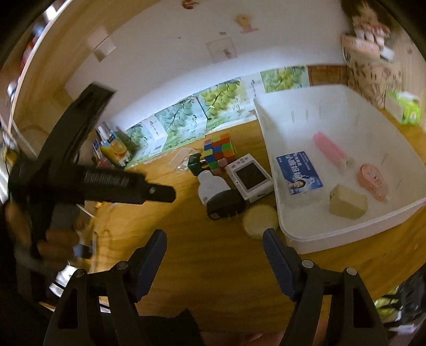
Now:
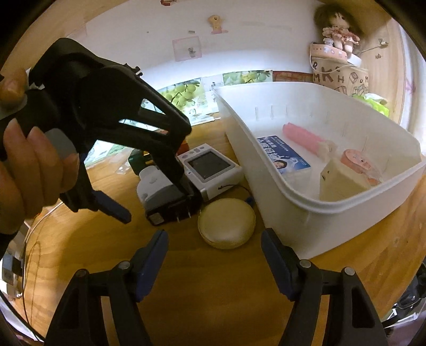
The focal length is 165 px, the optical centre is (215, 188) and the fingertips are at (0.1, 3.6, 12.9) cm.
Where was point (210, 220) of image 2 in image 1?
[250, 219]
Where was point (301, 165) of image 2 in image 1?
[316, 185]
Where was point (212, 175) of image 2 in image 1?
[253, 187]
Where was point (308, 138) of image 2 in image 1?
[332, 151]
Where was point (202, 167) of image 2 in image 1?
[246, 178]
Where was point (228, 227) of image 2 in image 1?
[261, 225]
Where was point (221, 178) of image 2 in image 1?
[259, 190]
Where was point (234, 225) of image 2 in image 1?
[265, 225]
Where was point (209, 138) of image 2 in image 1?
[253, 142]
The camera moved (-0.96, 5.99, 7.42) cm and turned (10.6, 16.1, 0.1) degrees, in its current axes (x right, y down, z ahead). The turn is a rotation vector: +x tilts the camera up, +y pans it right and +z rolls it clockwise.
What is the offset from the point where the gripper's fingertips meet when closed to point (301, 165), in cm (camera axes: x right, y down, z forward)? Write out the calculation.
Same point in image 1: (316, 185)
Lens distortion: large, but it mostly cancels out here
Corrected for the turn = (316, 185) rotated by (-10.6, -16.1, -0.1) degrees = (261, 214)
Shift in y = 214 - 165 = 49 px
Pixels from centre = 214 - 188 = 26 px
Depth = (focal length * move down - pixels from centre * move ahead) / shift = (165 * 5.99 - 26 * 7.42) / 49 = (988.35 - 192.92) / 49 = 795.43 / 49 = 16.2 cm
Right of the camera ~ 9.4 cm
Down from the camera ~ -2.5 cm
Offset = (right, down, depth) - fingertips = (9.4, -2.5, 16.2) - (0.1, 3.6, 12.9) = (9.3, -6.1, 3.3) cm
Between the fingers? no
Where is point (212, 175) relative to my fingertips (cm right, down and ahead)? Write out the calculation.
Same point in image 1: (253, 187)
Lens distortion: small
Corrected for the turn = (253, 187) rotated by (-10.6, -16.1, -0.1) degrees = (206, 218)
Shift in y = 218 - 175 = 43 px
Pixels from centre = 218 - 188 = 30 px
Depth = (focal length * move down - pixels from centre * move ahead) / shift = (165 * 5.99 - 30 * 7.42) / 43 = (988.35 - 222.6) / 43 = 765.75 / 43 = 17.8 cm
Right of the camera = (x - centre x) * depth / focal length = (212 - 215) * 17.8 / 165 = -0.3 cm
Down from the camera = (y - centre y) * depth / focal length = (175 - 188) * 17.8 / 165 = -1.4 cm
Offset = (right, down, depth) - fingertips = (-0.3, -1.4, 17.8) - (0.1, 3.6, 12.9) = (-0.4, -5.0, 4.9) cm
Between the fingers? no
